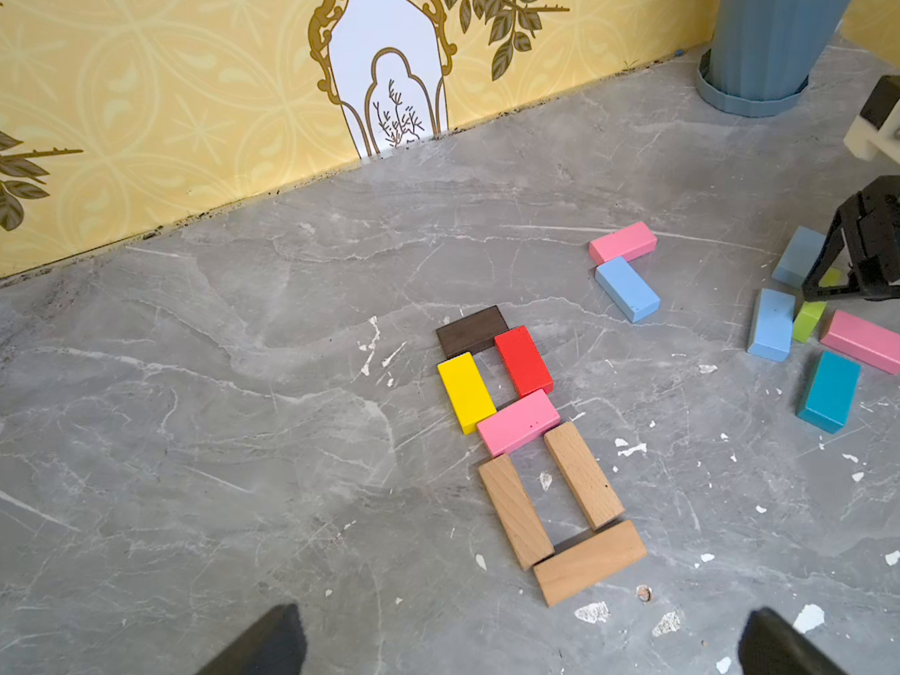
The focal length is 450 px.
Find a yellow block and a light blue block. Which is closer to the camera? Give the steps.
Yellow block: pixel (466, 390), depth: about 36.6 cm
Light blue block: pixel (624, 284), depth: about 41.3 cm
Depths: 36.6 < 41.3
Closer to the camera: yellow block
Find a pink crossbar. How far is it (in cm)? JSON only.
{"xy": [861, 340], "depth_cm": 37.0}
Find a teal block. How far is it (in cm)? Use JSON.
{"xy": [829, 393], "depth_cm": 34.9}
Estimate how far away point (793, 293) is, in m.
0.415
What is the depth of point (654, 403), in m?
0.369
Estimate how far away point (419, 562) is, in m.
0.317
